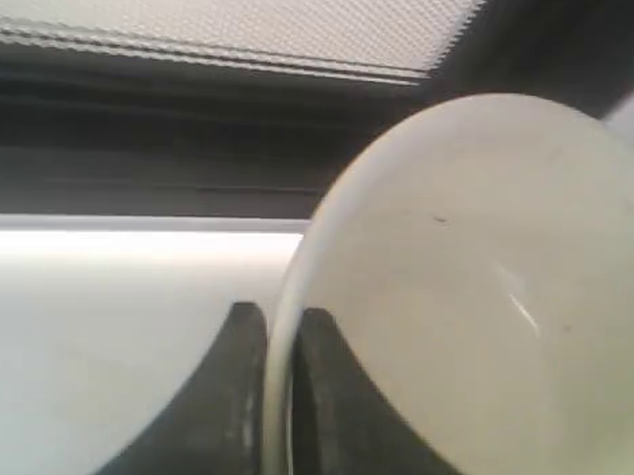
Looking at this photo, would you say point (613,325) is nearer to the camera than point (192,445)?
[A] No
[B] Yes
[A] No
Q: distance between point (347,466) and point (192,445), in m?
0.017 m.
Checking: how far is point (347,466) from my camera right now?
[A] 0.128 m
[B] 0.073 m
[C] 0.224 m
[B] 0.073 m
